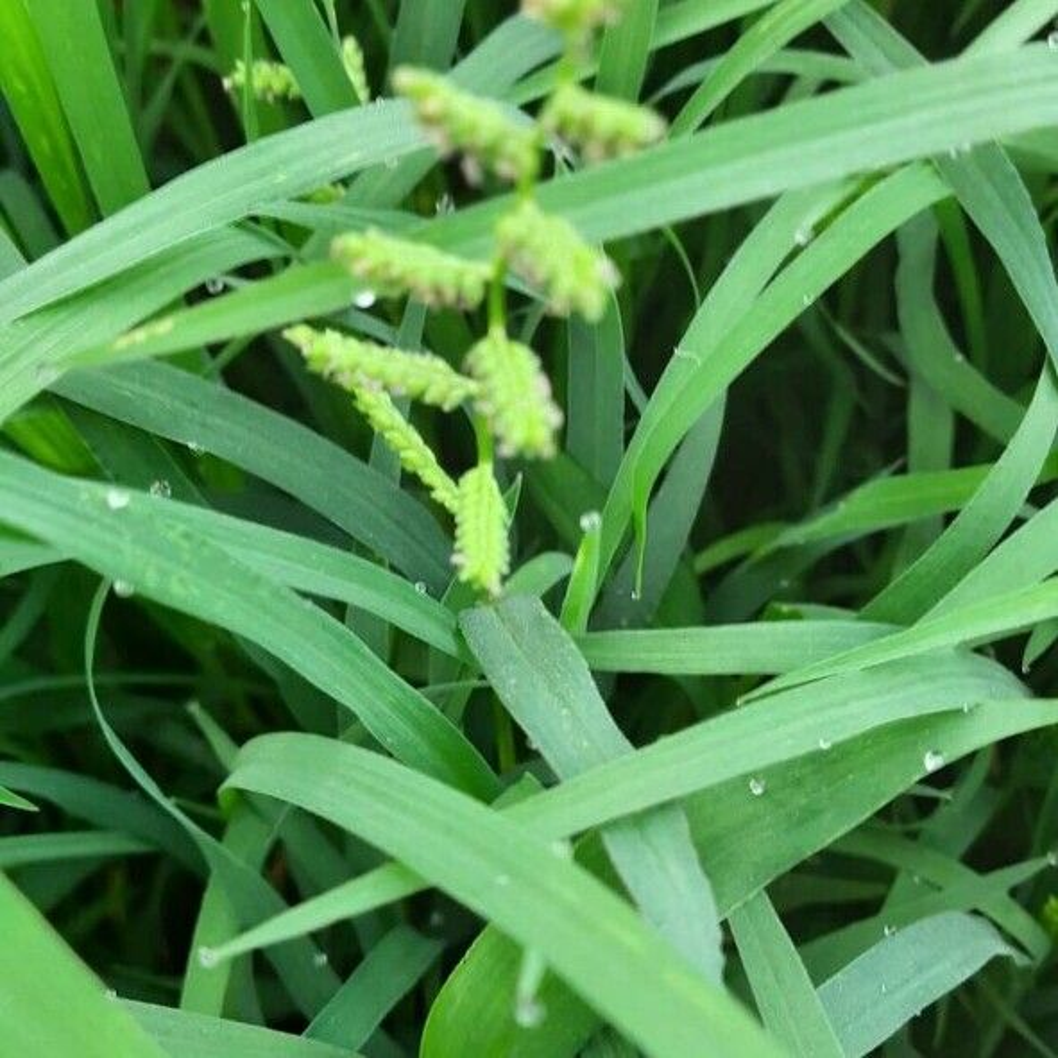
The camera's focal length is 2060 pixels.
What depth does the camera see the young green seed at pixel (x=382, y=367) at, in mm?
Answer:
176 millimetres.
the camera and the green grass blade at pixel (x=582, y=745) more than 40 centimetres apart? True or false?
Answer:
False.
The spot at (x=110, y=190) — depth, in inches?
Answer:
10 inches.
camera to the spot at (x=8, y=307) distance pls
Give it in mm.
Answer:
217 millimetres.
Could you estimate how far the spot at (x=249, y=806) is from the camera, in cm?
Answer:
25 centimetres.
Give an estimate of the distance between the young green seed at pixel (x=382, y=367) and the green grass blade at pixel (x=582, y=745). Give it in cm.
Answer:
5 centimetres.
